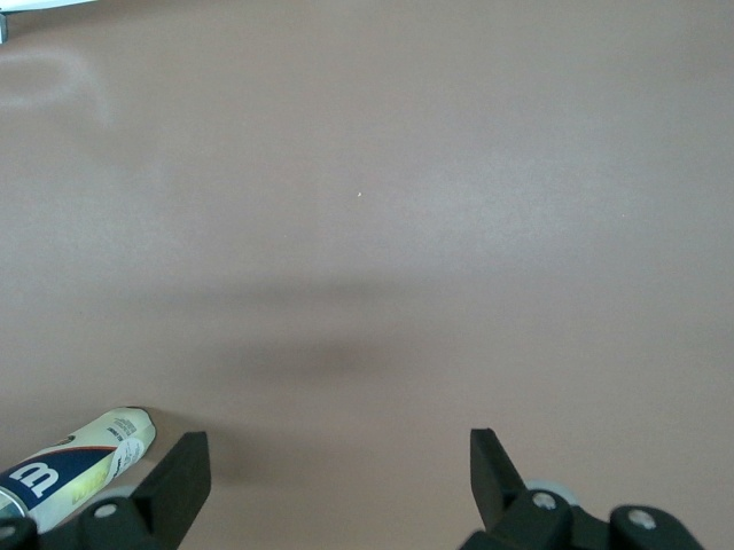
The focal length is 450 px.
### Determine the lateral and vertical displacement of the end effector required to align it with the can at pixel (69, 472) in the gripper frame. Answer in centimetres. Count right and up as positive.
[-28.5, -16.5]

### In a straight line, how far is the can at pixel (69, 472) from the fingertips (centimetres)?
41.8

